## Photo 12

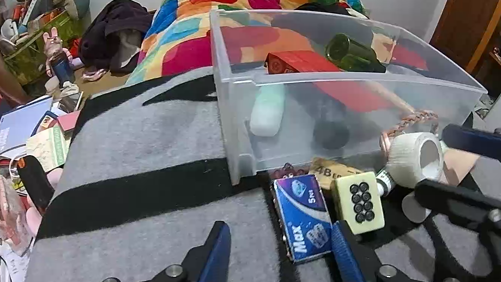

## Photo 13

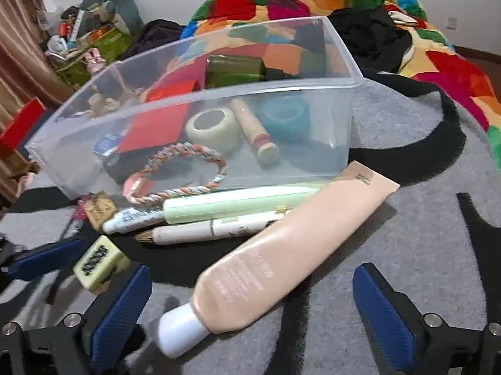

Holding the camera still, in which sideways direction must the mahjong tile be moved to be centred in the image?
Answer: Right
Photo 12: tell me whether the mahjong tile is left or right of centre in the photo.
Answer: Right
